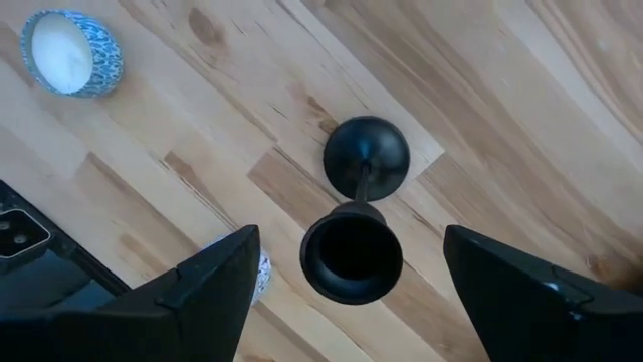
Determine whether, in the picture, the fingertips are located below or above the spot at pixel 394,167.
The fingertips appear below the spot at pixel 394,167 in the picture.
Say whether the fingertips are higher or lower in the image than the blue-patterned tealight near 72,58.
The fingertips are lower in the image.
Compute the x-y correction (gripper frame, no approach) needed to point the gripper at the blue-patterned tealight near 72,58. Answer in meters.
You'd move 0.205m left and 0.058m up.
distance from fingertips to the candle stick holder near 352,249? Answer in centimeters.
Around 0.5cm to the candle stick holder near 352,249.
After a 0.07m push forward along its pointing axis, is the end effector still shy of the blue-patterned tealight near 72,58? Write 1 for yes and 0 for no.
1
